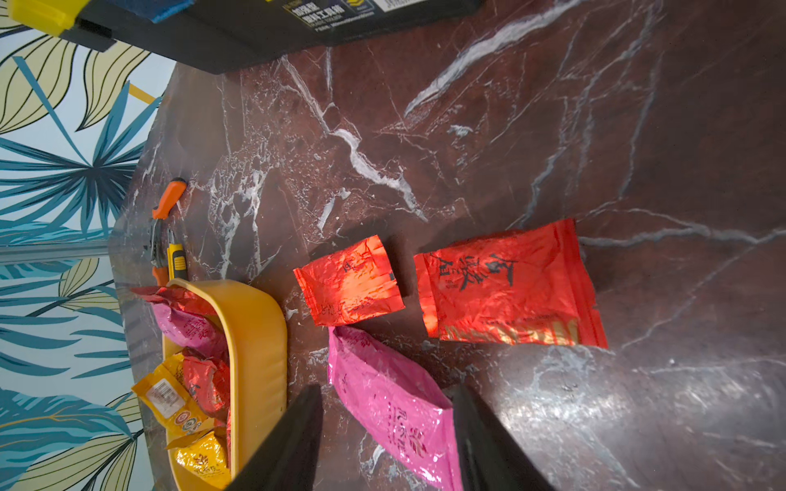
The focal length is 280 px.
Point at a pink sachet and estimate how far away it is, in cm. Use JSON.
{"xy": [391, 396], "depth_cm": 17.3}
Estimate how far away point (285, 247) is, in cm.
29.1
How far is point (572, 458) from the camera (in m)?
0.154
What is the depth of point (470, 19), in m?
0.170
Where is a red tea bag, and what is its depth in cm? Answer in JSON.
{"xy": [503, 287], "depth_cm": 14.0}
